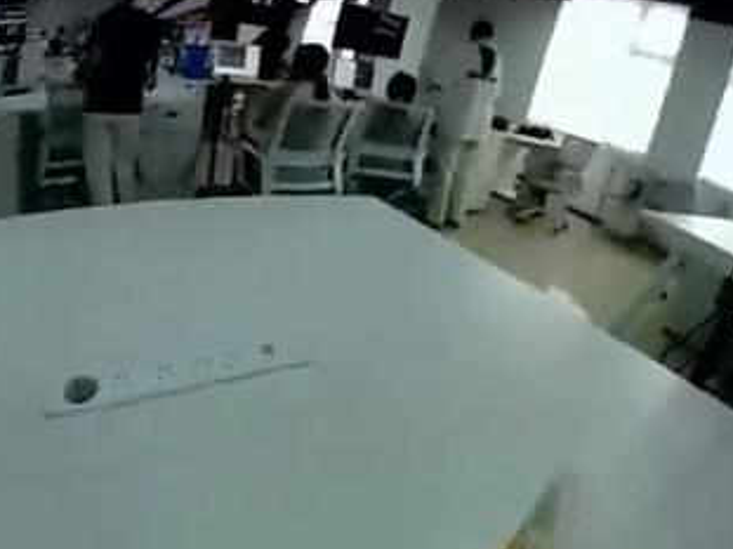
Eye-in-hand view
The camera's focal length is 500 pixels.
Which is farther away in this picture, the surface at [474, 373] or the surface at [573, 184]? Answer: The surface at [573, 184]
Which of the surface at [588, 229] and the surface at [465, 102] is the camera farther from? Answer: The surface at [588, 229]
which one is more distant the surface at [486, 206] or the surface at [590, 262] Answer: The surface at [486, 206]
Estimate how far from the lens the surface at [564, 78] is. Round it. Answer: 17 ft
